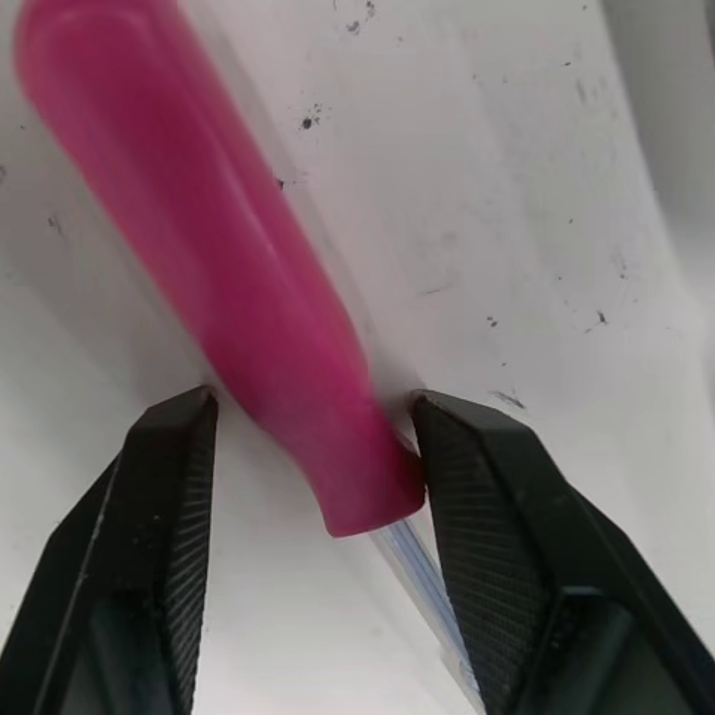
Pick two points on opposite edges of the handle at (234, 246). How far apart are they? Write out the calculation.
Physical size ≈ 2.2 cm
Opposite edges: (163, 292), (291, 211)
Size in pixels = sqrt((291 - 163)^2 + (292 - 211)^2) = 151 px
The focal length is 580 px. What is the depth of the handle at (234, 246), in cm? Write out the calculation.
Distance = focal length * physical size / size in pixels = 580 * 2.2 / 151 = 8.5 cm
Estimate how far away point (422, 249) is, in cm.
8.9
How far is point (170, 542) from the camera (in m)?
0.063
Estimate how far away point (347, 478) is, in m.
0.096
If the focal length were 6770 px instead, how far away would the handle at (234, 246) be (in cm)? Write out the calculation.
Distance = focal length * physical size / size in pixels = 6770 * 2.2 / 151 = 98.6 cm
